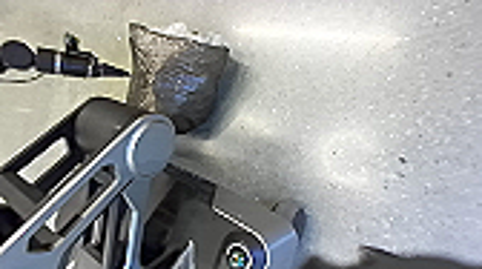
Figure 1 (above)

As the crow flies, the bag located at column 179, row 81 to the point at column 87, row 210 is 17.1 inches.
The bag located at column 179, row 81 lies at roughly 28.1 inches from the camera.
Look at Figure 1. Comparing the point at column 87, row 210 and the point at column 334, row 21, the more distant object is the point at column 334, row 21.
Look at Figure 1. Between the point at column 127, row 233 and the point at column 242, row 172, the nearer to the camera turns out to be the point at column 127, row 233.
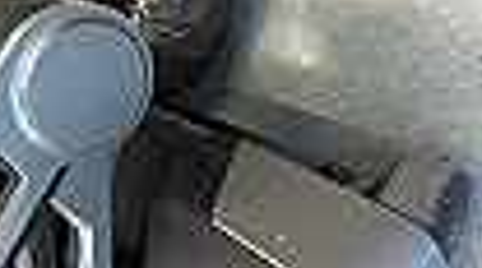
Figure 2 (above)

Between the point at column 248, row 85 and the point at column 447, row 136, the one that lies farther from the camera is the point at column 248, row 85.
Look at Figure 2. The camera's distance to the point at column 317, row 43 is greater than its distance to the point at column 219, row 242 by 7.0 inches.
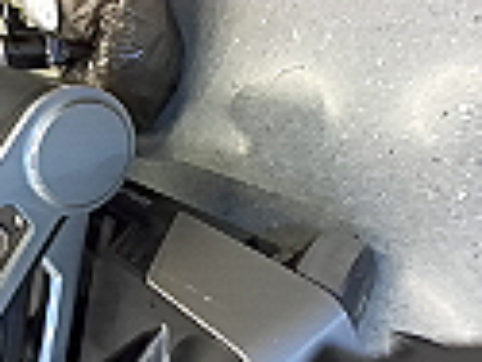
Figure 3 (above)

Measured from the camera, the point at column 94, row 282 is 14.5 inches away.
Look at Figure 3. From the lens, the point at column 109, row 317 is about 14.0 inches away.
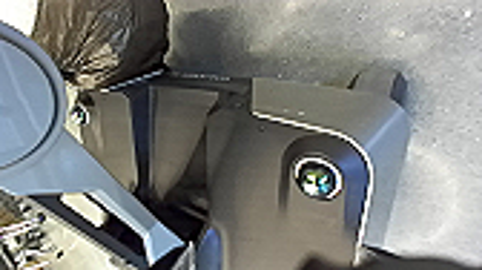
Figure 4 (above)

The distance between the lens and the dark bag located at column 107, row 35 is 18.9 inches.
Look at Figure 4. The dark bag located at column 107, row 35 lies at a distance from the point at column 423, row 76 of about 21.9 inches.
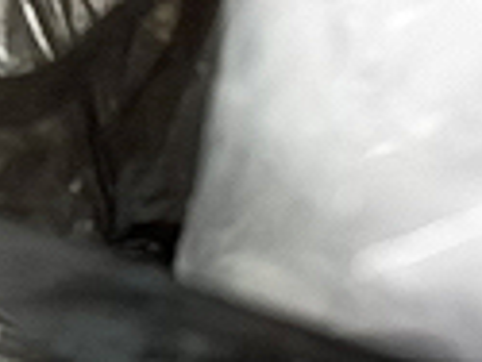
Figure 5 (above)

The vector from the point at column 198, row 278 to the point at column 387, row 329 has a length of 3.3 inches.
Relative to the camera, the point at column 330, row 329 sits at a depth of 5.4 inches.
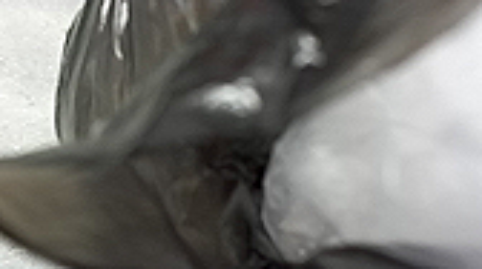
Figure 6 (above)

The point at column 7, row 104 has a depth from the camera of 18.8 inches.
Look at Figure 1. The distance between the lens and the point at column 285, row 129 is 29.6 inches.
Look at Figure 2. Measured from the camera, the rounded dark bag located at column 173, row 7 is 21.6 inches away.
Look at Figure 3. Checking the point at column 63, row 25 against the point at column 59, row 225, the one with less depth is the point at column 59, row 225.
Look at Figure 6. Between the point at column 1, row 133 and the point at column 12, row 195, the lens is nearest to the point at column 12, row 195.
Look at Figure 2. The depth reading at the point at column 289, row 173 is 15.5 inches.
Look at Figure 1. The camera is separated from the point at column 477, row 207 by 21.4 inches.
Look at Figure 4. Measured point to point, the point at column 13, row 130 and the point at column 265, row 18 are 18.8 inches apart.
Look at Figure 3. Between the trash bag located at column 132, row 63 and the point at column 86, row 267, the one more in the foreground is the point at column 86, row 267.
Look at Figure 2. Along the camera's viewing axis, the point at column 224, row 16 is 23.6 inches out.
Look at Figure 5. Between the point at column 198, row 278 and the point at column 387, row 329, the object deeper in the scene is the point at column 198, row 278.
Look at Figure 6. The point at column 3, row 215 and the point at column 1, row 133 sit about 19.9 inches from each other.
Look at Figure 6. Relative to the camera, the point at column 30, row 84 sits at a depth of 19.1 inches.
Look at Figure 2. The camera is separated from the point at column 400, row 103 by 18.6 inches.
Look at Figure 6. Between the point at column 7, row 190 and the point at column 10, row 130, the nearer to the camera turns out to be the point at column 7, row 190.
